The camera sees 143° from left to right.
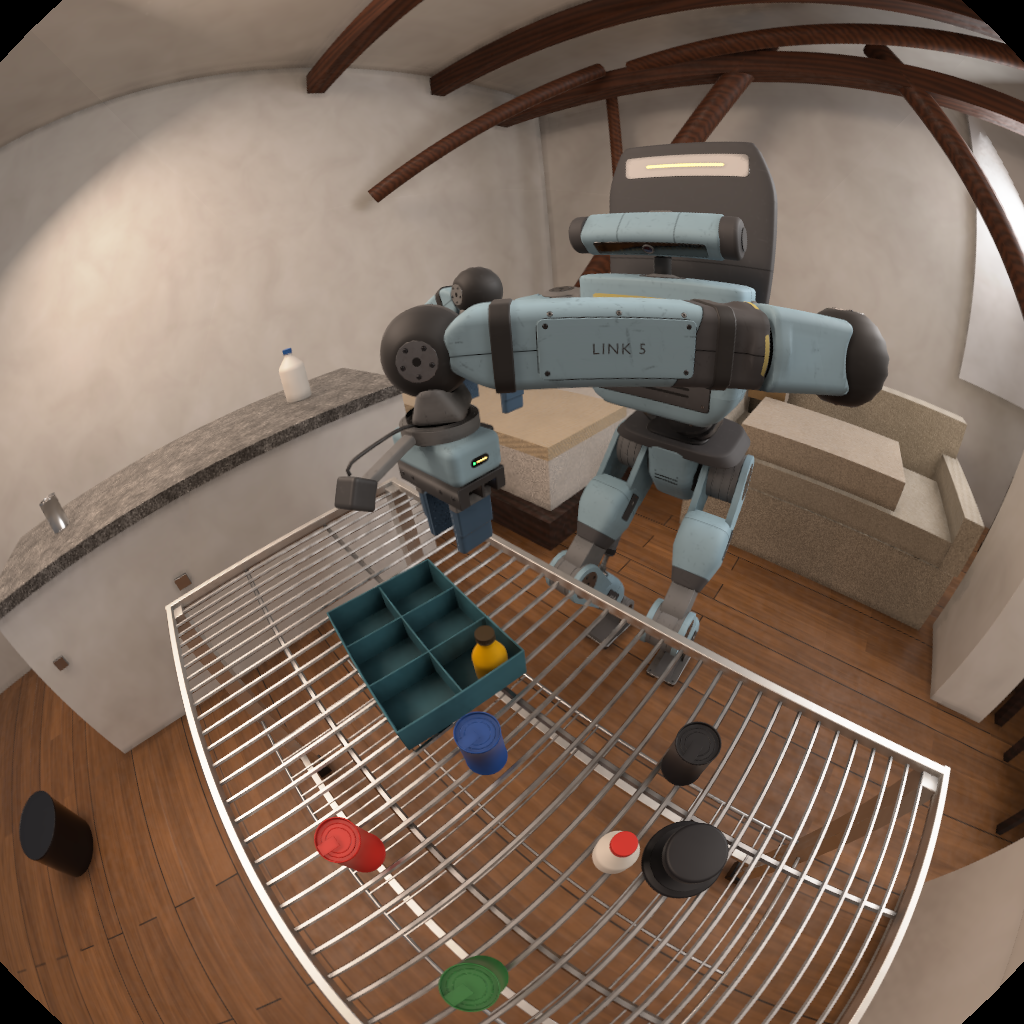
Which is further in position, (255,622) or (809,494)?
(809,494)

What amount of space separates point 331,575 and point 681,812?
725mm

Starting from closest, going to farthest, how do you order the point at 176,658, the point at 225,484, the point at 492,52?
the point at 176,658
the point at 225,484
the point at 492,52

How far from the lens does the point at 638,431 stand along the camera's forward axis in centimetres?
107.3

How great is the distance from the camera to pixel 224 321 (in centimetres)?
191.3

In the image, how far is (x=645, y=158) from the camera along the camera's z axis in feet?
2.288

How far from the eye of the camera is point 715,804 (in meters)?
0.955

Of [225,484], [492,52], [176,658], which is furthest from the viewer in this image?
[492,52]

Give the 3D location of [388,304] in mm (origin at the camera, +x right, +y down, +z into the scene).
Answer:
(-920, -1546, 2699)

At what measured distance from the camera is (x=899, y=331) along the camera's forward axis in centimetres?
176.9

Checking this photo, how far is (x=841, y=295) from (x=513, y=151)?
3054mm

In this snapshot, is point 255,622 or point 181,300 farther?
point 181,300

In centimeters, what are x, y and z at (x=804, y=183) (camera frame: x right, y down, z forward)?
(208.6, -234.3, 171.3)

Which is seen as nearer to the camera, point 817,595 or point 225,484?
point 225,484

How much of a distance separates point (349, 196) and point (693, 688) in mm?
3453

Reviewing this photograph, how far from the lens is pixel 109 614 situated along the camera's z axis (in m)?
0.967

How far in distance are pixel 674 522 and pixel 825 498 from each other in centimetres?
86.9

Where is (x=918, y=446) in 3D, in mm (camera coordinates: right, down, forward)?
(2291, -369, 1482)

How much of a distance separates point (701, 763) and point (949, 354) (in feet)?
11.058

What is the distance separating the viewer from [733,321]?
0.249 meters

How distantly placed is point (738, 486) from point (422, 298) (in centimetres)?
281.7

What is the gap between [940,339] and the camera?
5.029ft

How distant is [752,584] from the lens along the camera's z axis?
67.55 inches
